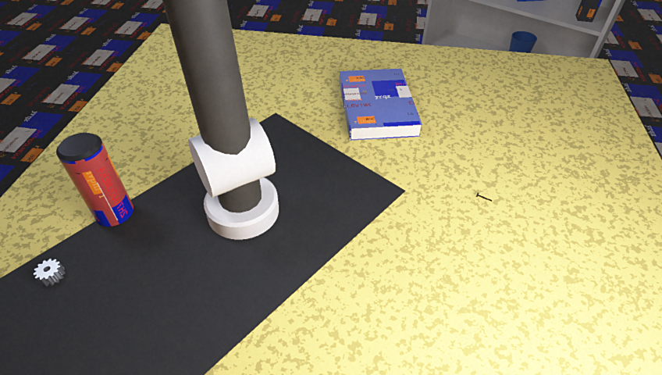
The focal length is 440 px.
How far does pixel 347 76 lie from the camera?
0.852 meters

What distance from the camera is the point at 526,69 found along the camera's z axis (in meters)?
0.922

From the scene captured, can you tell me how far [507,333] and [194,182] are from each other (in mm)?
487

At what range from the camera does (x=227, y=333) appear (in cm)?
51.6

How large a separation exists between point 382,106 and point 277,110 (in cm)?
19.5

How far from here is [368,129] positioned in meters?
0.750

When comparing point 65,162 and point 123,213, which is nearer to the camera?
point 65,162

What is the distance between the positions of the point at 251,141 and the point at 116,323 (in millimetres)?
270

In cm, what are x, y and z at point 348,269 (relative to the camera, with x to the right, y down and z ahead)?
(2.3, 10.8, 57.9)

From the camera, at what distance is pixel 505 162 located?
2.378 ft

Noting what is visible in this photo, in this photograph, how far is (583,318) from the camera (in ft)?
1.747

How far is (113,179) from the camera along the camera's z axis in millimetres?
583

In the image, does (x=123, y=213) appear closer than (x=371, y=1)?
Yes

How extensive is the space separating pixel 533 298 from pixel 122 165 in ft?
2.095

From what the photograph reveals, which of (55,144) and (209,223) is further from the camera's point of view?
(55,144)

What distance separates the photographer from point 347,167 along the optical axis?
0.712 meters

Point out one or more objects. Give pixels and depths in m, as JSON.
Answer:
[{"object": "book", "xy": [379, 105], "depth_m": 0.789}, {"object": "gear", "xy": [49, 272], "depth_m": 0.555}, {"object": "can", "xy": [95, 178], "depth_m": 0.558}]

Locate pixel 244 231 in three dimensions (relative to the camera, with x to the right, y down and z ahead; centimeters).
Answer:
(-11.7, 6.0, 59.6)
